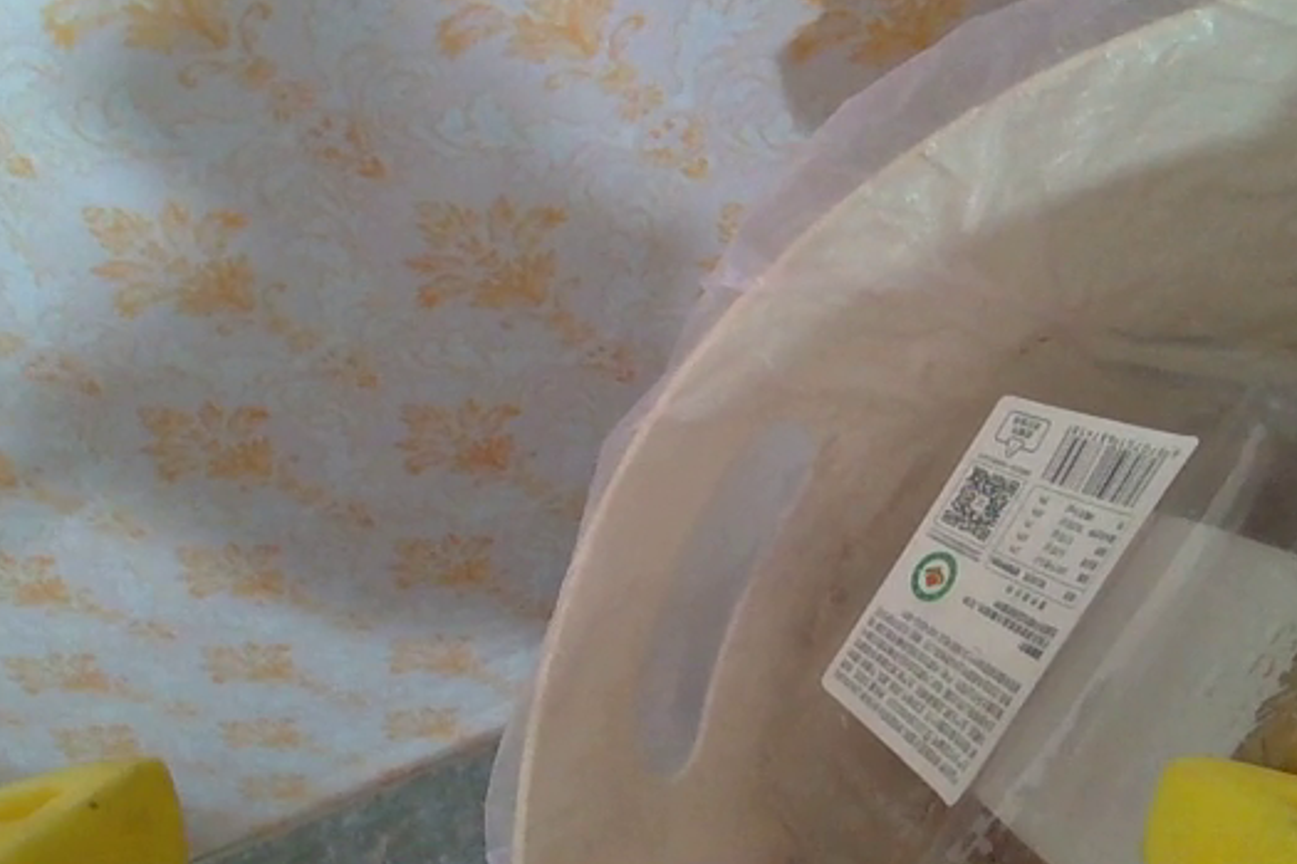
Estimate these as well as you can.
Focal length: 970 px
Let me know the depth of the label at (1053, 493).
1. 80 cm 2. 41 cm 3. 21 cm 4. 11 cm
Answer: 3
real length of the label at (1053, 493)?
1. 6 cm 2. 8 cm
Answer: 2
